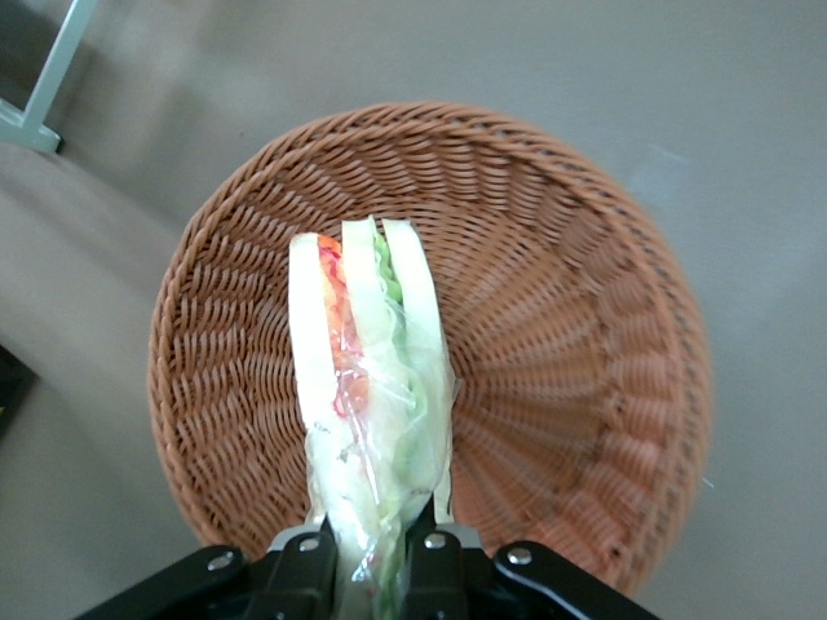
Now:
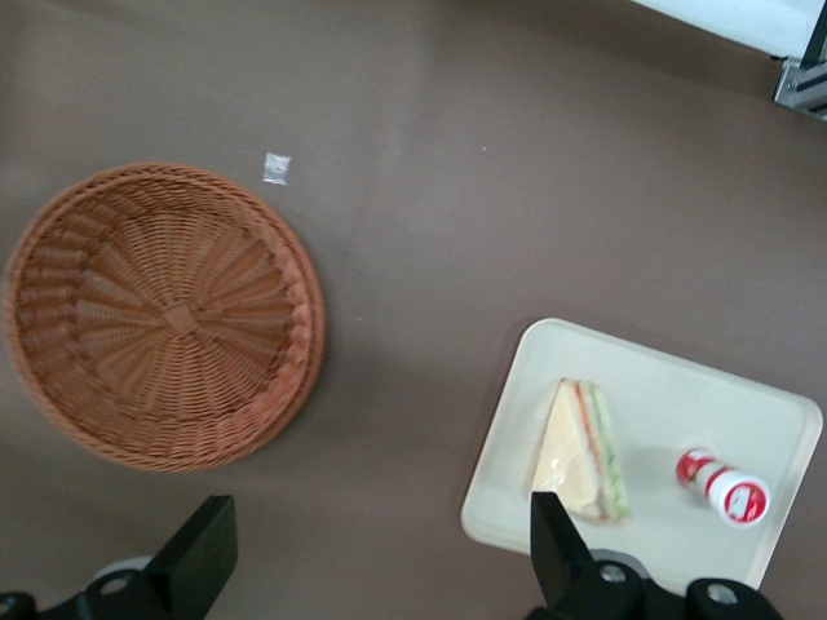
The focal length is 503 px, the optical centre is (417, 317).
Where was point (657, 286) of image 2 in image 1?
out of view
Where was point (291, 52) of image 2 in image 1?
out of view
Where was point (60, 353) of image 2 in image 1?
[218, 380]
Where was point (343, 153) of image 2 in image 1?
[790, 181]
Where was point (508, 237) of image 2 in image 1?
out of view
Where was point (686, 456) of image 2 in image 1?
out of view
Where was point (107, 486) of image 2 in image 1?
hidden
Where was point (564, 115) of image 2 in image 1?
out of view
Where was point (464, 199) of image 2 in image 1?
out of view
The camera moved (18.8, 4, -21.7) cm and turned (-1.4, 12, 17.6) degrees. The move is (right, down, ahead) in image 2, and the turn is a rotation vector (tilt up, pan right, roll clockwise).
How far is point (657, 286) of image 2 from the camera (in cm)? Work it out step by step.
Match in image 1: out of view, so can't triangulate
Estimated depth ≈ 56.0 cm
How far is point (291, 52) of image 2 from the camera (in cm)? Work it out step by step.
Match in image 1: out of view, so can't triangulate
Estimated depth ≈ 50.6 cm
